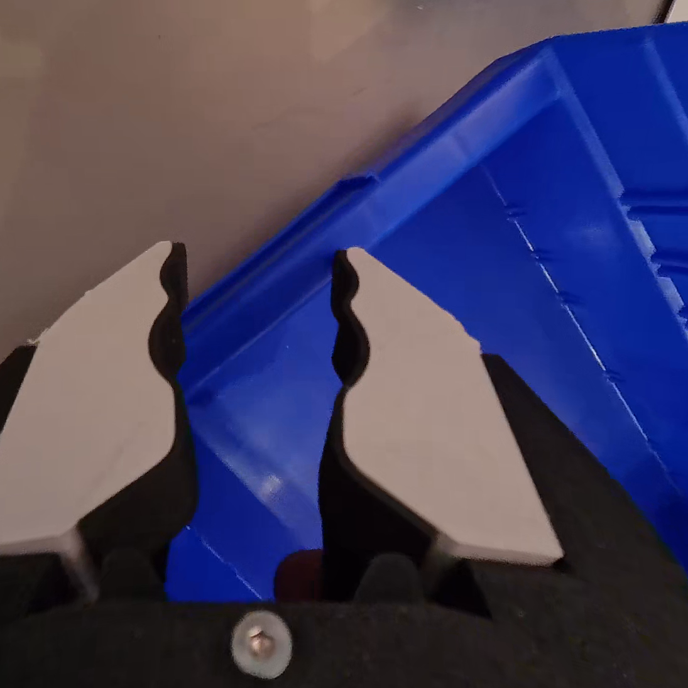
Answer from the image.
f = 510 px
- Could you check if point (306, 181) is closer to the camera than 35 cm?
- yes
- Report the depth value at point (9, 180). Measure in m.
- Point (9, 180) sits about 0.152 m away.
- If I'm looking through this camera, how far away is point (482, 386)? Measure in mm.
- Estimated at 91 mm.
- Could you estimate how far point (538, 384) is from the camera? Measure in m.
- 0.245 m.
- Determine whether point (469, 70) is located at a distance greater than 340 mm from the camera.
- no
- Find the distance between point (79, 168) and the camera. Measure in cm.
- It's roughly 15.8 cm from the lens.
